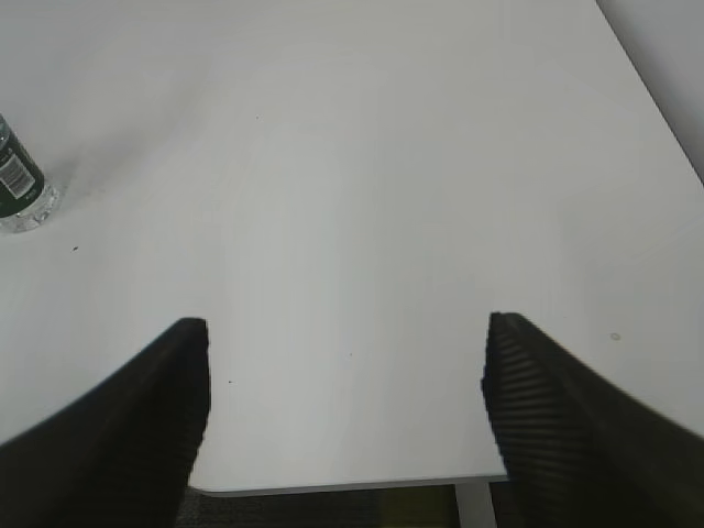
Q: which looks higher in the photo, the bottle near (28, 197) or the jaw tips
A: In the photo, the bottle near (28, 197) appears higher than the jaw tips.
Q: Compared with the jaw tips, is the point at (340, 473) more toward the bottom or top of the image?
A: The point at (340, 473) is closer to the bottom edge than the jaw tips.
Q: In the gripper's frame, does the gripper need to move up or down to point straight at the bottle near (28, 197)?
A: It's down in the gripper's frame.
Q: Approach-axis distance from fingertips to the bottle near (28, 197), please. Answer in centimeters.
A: 30.9 cm more.
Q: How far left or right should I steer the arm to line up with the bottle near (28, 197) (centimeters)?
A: From here, 24.5 cm left.
